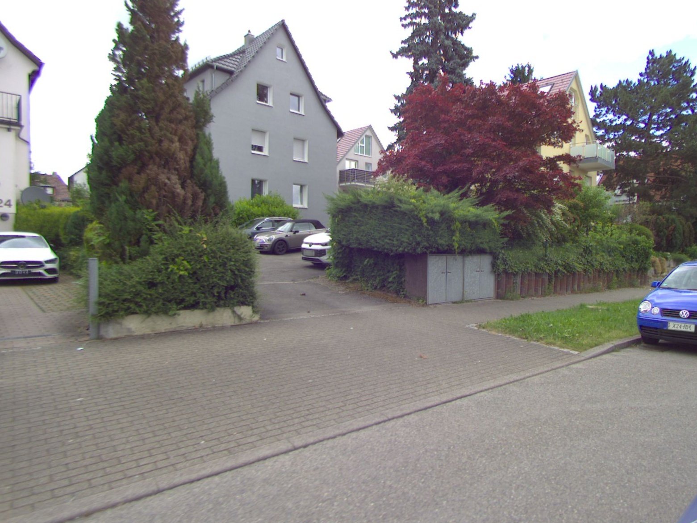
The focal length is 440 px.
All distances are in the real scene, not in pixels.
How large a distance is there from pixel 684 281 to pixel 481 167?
18.4 ft

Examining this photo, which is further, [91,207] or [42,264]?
[42,264]

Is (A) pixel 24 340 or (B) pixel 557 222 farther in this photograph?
(B) pixel 557 222

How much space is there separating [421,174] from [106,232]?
9949 mm

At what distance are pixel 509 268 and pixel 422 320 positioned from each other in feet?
17.1

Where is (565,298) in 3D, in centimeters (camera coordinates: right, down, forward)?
(650, 106, 1290)

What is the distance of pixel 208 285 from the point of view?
24.9ft

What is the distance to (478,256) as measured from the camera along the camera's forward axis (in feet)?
39.0

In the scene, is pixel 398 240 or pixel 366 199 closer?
pixel 398 240

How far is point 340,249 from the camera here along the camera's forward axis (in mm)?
12985

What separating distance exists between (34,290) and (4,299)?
1641mm

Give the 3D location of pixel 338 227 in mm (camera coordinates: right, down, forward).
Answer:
(-286, -959, 13080)

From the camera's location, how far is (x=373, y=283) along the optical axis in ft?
40.7

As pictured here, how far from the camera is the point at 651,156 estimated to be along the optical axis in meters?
31.8

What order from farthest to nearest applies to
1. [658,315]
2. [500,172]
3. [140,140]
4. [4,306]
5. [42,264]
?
[42,264]
[500,172]
[4,306]
[140,140]
[658,315]

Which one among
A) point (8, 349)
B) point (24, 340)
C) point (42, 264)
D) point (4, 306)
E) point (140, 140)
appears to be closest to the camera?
point (8, 349)

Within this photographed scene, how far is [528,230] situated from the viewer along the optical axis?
56.6 ft

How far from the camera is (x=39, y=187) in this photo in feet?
59.2

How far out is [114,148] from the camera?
25.5 ft

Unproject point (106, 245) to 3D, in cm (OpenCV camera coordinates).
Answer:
(-403, -26, 766)

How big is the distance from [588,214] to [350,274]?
494 inches

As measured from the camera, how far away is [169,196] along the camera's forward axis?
802cm

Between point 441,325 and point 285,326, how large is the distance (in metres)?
2.88
